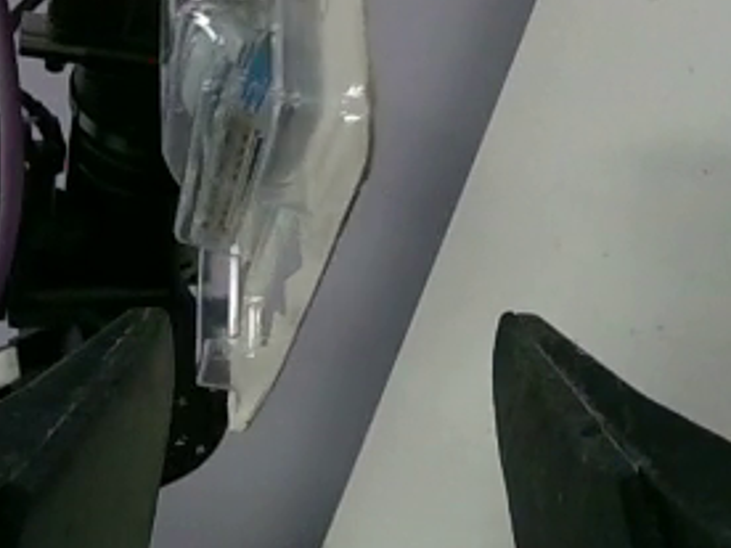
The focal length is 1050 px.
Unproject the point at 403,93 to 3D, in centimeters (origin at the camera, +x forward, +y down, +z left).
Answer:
(76.1, -13.3, -2.8)

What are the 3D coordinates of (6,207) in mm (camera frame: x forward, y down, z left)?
(329, -21, 115)

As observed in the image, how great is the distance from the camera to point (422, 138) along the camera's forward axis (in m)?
0.77

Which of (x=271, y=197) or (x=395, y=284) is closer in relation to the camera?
(x=271, y=197)

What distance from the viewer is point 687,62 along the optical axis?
571mm

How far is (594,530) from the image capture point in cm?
9.0

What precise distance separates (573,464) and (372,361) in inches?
27.25

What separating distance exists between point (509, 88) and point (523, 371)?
0.63 meters

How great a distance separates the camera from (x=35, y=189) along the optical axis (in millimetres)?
345

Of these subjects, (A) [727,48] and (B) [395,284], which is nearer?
(A) [727,48]

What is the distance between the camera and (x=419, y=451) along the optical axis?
681 mm

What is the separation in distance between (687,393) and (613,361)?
6.0 centimetres

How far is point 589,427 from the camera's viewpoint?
3.88 inches

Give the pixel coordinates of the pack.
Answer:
(260, 6)

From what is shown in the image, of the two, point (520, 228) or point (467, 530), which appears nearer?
point (467, 530)

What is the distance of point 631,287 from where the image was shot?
554 mm

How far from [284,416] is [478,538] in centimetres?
21.6

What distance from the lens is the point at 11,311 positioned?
14.02 inches
